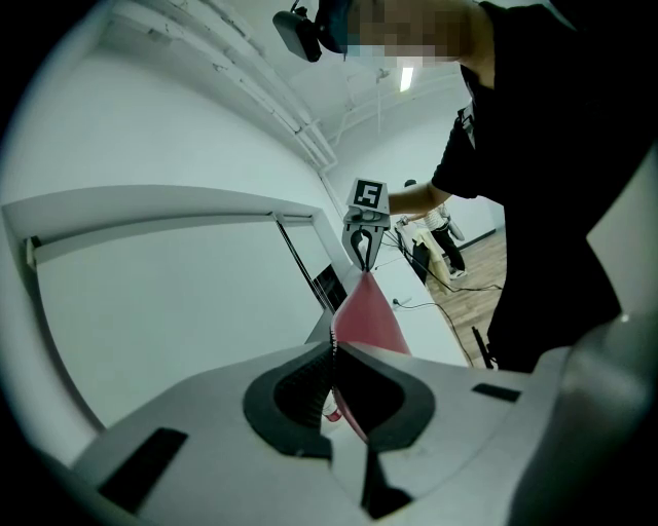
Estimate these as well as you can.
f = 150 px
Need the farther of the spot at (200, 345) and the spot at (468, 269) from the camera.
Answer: As for the spot at (200, 345) and the spot at (468, 269), the farther away is the spot at (468, 269).
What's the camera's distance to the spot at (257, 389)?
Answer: The camera depth at the spot at (257, 389) is 5.0 cm.
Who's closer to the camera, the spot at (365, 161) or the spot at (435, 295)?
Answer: Between the spot at (365, 161) and the spot at (435, 295), the lens is nearest to the spot at (435, 295).
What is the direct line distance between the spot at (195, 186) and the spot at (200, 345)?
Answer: The Euclidean distance from the spot at (195, 186) to the spot at (200, 345) measures 59.1 cm.
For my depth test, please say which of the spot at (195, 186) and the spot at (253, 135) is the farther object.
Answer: In terms of distance to the camera, between the spot at (195, 186) and the spot at (253, 135) the larger belongs to the spot at (253, 135).
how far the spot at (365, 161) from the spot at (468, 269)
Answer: In the real scene, the spot at (365, 161) and the spot at (468, 269) are separated by 292.7 cm, point to point.
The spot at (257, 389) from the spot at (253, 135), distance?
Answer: Straight-line distance, the spot at (257, 389) to the spot at (253, 135): 171.1 cm.
